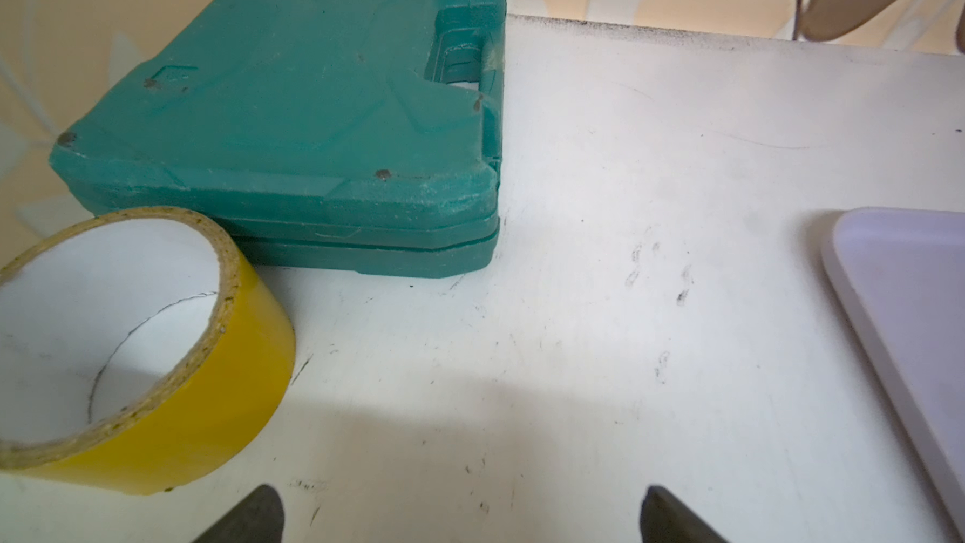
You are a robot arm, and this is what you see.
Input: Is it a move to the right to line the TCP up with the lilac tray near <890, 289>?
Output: yes
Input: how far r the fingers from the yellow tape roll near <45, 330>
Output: around 6.7 in
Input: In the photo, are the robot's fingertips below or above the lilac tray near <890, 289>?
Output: below
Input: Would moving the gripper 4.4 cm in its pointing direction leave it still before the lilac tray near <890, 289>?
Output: yes
